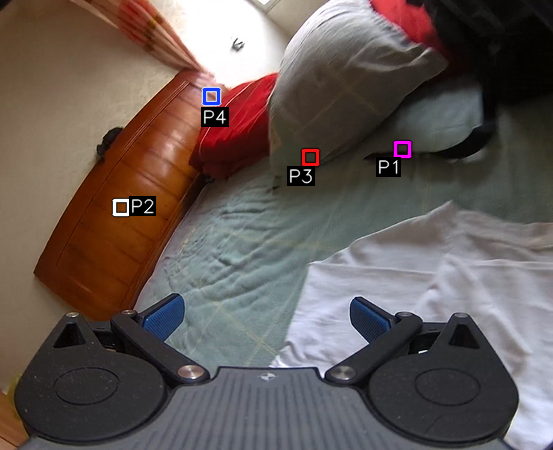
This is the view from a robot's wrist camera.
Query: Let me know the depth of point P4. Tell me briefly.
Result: About 135.8 centimetres from the camera.
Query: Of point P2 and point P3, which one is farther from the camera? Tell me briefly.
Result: Point P2 is more distant.
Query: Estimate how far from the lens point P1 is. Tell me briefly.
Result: 31.4 centimetres from the camera.
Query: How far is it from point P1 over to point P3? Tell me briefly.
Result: Just about 20.6 centimetres.
